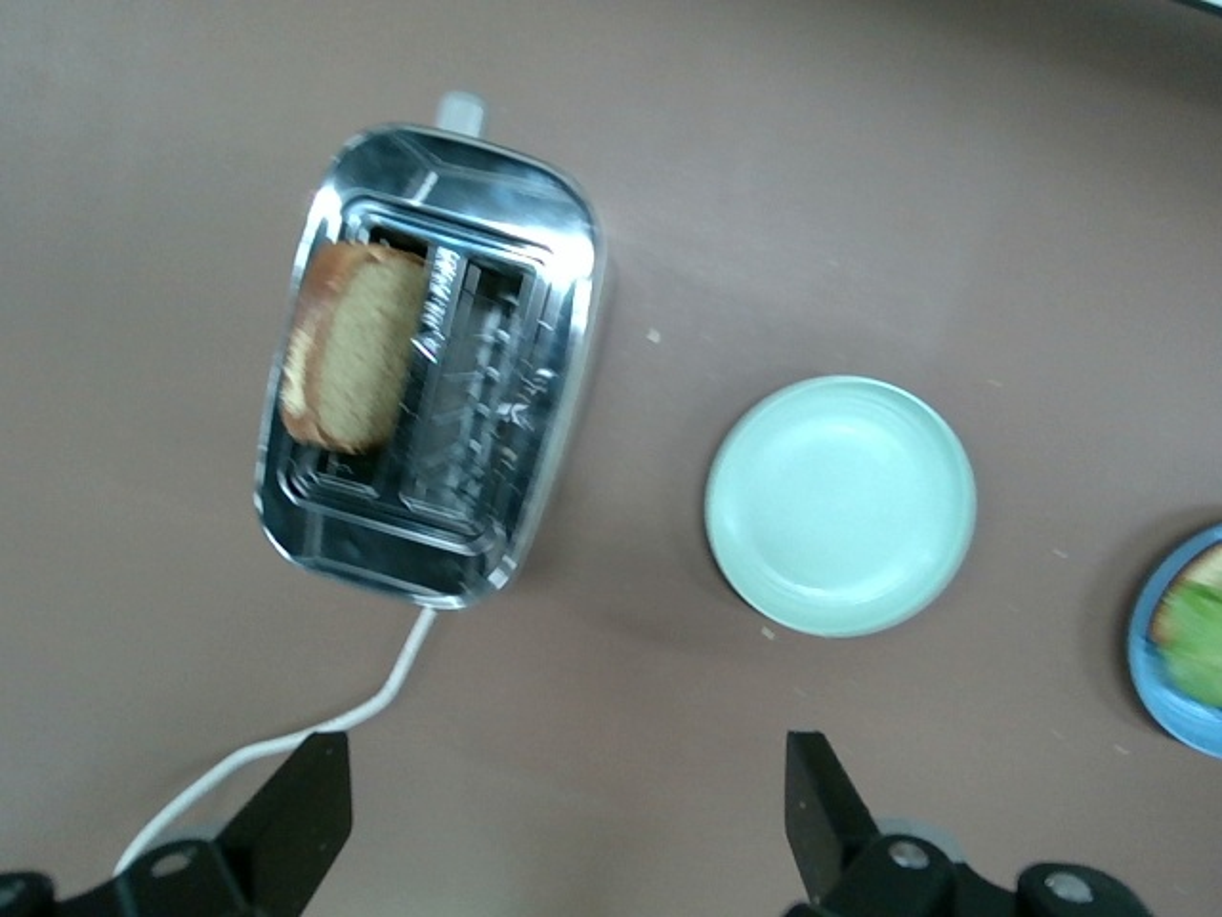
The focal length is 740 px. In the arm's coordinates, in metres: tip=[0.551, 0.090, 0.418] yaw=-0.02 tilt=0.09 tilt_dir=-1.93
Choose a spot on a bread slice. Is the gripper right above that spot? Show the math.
Bread slice: pixel (363, 291)
Spot straight below the gripper: (620, 452)
Error right in the image ≈ -0.119 m
Error up in the image ≈ 0.114 m
Image right, in the arm's axes = (cos(yaw), sin(yaw)) = (cos(-0.02), sin(-0.02)) = (1.000, -0.020)
Image up, in the arm's axes = (-sin(yaw), cos(yaw)) = (0.020, 1.000)
Move = error right × image right + error up × image up = -0.119 × (1.000, -0.020) + 0.114 × (0.020, 1.000) = (-0.117, 0.116) m
Goal = tip + move = (0.551, 0.090) + (-0.117, 0.116) = (0.434, 0.206) m
Length of the move = √((-0.117)² + 0.116²) = 0.165 m
Lined up (within 0.02 m)? 0.165 ≥ 0.02, so no
